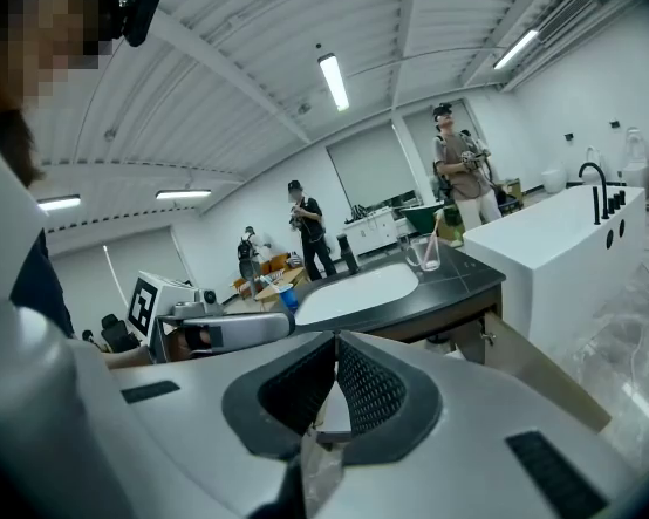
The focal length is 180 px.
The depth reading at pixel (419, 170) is 315 cm.
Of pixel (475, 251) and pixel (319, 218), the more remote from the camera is pixel (319, 218).
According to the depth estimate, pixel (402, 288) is 49 cm from the camera.
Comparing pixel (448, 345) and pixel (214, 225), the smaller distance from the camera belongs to pixel (448, 345).
